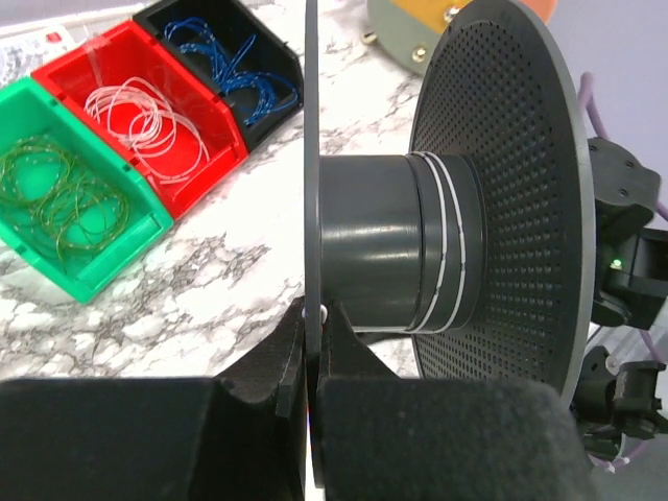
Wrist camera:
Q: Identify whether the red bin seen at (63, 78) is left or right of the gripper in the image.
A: left
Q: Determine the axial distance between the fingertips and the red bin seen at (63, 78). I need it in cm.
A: 31
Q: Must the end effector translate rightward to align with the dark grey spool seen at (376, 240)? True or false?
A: true
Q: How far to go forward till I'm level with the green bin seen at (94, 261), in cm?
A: 16
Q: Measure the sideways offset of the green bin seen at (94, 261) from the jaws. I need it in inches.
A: left 9
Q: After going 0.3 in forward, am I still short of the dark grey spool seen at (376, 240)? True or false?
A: true
